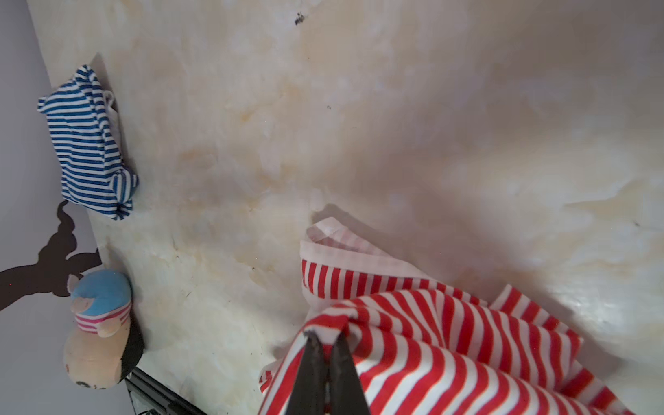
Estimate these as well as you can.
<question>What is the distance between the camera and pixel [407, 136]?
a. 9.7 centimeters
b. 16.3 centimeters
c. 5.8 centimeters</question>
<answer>b. 16.3 centimeters</answer>
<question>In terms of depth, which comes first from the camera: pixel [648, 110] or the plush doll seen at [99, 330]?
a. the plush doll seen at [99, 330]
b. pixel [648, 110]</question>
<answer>b. pixel [648, 110]</answer>
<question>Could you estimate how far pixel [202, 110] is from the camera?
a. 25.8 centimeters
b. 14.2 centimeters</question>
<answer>a. 25.8 centimeters</answer>
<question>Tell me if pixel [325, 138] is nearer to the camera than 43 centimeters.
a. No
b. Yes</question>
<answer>b. Yes</answer>
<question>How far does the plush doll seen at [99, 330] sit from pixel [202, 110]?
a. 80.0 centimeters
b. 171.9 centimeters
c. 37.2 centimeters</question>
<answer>c. 37.2 centimeters</answer>
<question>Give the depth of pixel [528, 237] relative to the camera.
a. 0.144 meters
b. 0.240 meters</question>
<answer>a. 0.144 meters</answer>
